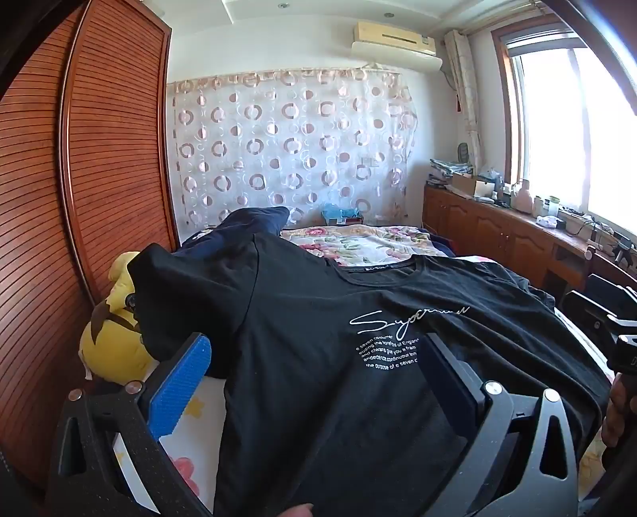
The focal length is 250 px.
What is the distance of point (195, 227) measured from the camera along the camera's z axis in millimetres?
2127

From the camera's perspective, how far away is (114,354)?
0.358m

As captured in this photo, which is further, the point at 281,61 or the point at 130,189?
the point at 281,61

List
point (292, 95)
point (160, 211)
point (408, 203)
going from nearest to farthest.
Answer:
point (160, 211), point (292, 95), point (408, 203)

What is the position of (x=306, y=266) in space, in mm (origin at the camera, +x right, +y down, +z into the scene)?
(-10, -2, 405)

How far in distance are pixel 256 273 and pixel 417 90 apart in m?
2.459

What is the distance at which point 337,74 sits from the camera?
165.2cm

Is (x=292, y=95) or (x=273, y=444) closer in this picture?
(x=273, y=444)

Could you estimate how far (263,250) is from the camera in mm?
350

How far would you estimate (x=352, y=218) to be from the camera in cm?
203.3

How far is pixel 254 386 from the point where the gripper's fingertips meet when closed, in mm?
130

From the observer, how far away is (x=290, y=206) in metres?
2.133

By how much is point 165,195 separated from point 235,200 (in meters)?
0.977

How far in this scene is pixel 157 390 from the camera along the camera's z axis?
0.208 feet

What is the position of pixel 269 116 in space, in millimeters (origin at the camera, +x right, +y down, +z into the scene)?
(-360, -1286, 1780)

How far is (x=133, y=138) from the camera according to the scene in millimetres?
745

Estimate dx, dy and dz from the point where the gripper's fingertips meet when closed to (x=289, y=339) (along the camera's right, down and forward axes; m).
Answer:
(-0.025, 0.045, 0.137)

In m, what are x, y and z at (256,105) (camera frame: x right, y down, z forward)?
(-0.476, -1.382, 1.725)

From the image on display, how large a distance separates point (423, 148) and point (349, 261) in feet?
5.501

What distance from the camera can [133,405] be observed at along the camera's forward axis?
0.053m

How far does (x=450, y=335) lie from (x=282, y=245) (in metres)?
0.275

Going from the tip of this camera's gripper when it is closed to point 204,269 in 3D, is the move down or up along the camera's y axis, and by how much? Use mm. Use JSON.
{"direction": "up", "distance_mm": 32}

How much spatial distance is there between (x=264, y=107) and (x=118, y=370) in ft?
6.883

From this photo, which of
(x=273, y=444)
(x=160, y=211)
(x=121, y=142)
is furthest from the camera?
(x=160, y=211)

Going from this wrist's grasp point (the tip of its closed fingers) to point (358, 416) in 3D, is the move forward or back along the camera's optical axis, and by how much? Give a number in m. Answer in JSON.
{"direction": "forward", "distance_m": 0.062}

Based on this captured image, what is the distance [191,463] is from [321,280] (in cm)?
32.0

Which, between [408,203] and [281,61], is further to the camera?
[408,203]
